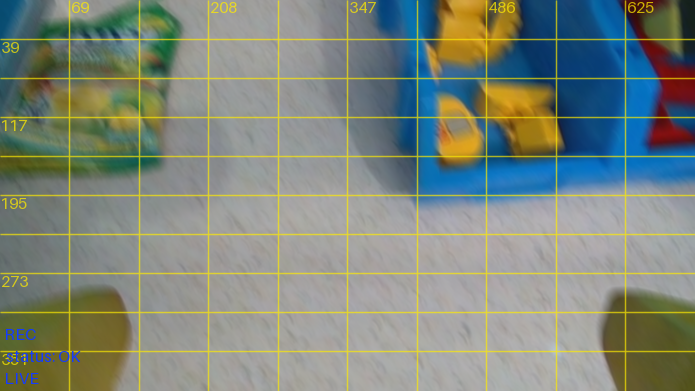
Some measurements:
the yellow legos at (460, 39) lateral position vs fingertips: Right 8.8 centimeters.
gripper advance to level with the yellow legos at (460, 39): 36.4 centimeters.
